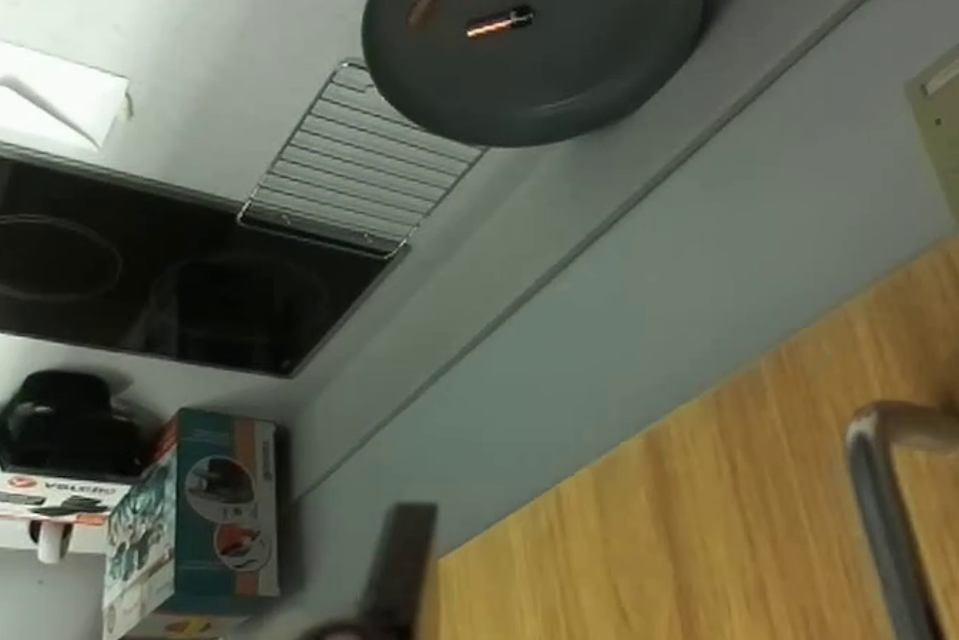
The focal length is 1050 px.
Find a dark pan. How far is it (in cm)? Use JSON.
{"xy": [549, 36], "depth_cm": 80.9}
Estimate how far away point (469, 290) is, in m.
1.069
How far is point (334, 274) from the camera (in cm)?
108.2
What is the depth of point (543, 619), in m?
0.291
